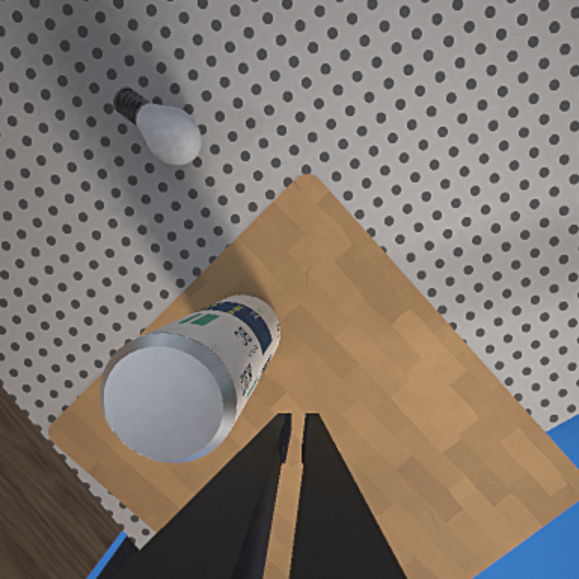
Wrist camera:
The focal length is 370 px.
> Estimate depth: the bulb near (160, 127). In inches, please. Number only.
9.2
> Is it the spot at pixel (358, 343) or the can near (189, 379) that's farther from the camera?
spot at pixel (358, 343)
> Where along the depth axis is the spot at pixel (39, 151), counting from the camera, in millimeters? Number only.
277
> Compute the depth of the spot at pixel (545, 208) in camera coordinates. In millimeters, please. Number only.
240
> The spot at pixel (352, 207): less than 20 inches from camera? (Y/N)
Y
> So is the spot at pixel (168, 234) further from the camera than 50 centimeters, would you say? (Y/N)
N
